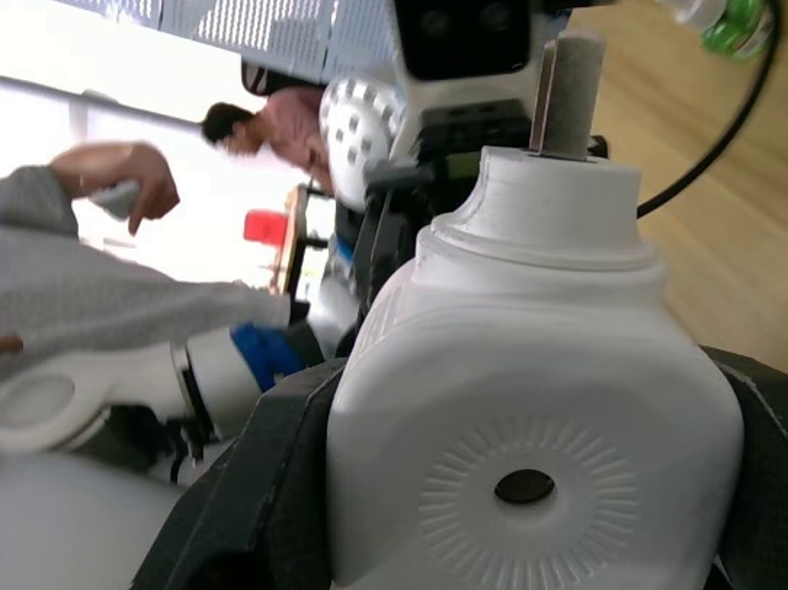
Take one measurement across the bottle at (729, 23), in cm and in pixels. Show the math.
True size ≈ 5.9 cm
Edges: (679, 23), (771, 23)
Apparent size = 771 - 679 = 92 px
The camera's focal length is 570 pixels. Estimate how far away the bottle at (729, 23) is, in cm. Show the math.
Distance from the camera = focal length · true size / apparent size = 570 · 5.9 / 92 = 36.6 cm
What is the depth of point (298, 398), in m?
0.079
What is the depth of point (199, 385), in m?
0.313
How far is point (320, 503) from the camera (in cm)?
7.7
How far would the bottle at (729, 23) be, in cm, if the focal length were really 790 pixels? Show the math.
Distance from the camera = focal length · true size / apparent size = 790 · 5.9 / 92 = 50.7 cm
